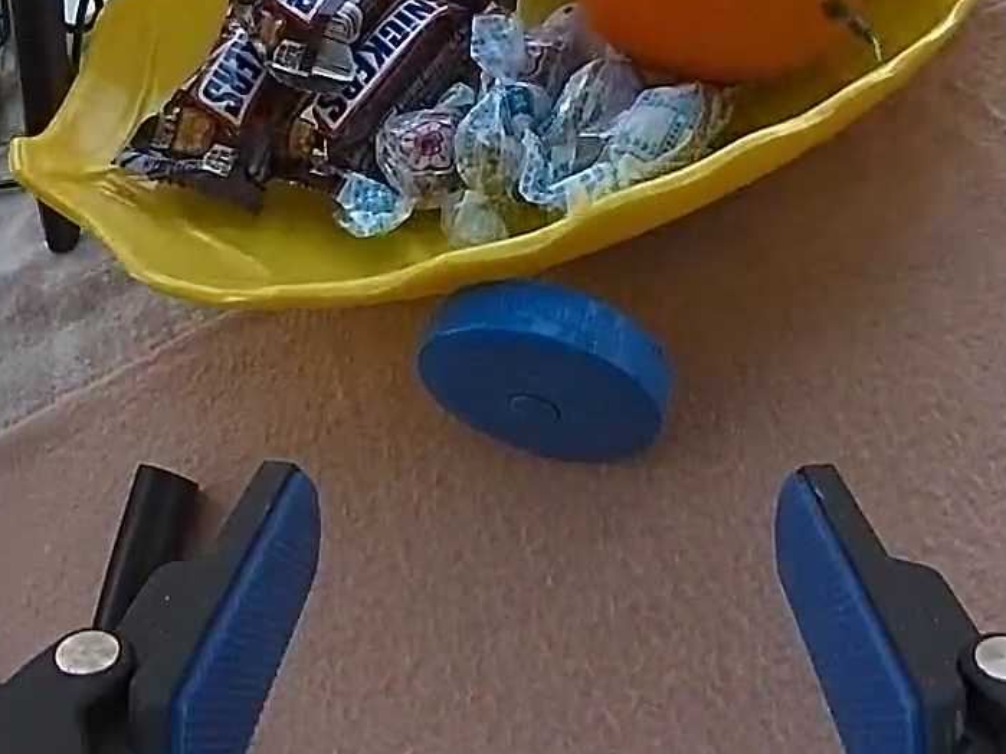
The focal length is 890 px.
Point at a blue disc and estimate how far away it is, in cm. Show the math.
Position in the image: (536, 363)
Edges: (427, 329), (665, 408)
Apparent size = sqrt((665 - 427)^2 + (408 - 329)^2) = 251 px
Physical size: about 4.6 cm
Distance = focal length * physical size / apparent size = 890 * 4.6 / 251 = 16.3 cm
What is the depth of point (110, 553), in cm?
20.7
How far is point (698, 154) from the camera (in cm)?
18.7
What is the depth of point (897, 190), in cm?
19.9
